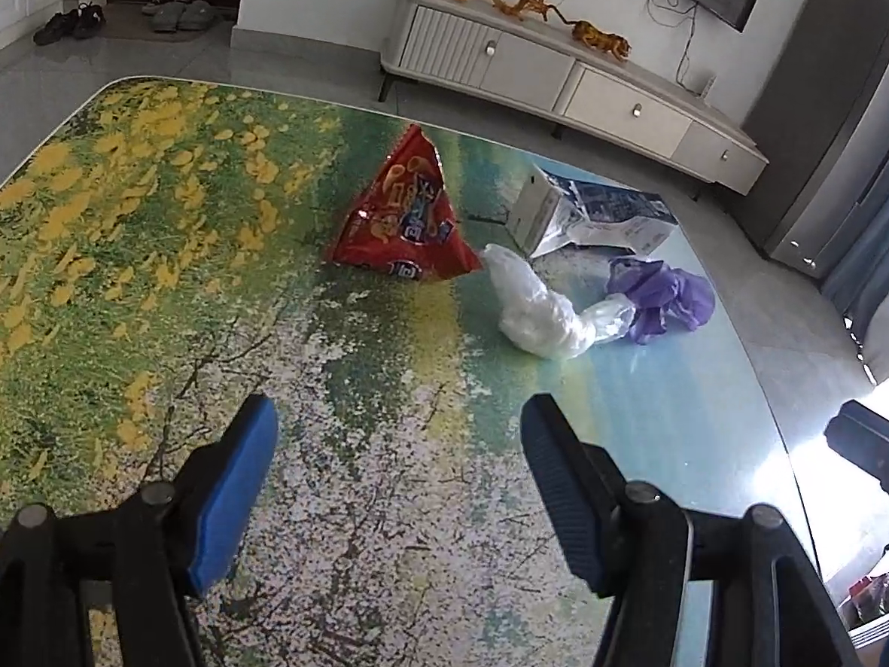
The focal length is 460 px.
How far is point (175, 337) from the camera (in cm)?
19.3
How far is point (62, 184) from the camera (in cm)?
23.8
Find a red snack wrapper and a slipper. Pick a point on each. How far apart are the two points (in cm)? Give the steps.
Red snack wrapper: at (400, 229), depth ≈ 25.1 cm
Slipper: at (165, 18), depth ≈ 158.6 cm
Offset across the image ≈ 150.0 cm
Depth offset = 158.6 − 25.1 = 133.5 cm
Total distance = √(offset across the image² + depth offset²) = √(150.0² + 133.5²) = 200.8 cm
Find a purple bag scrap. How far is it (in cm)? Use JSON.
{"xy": [659, 290], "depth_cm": 25.7}
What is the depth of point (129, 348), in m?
0.182
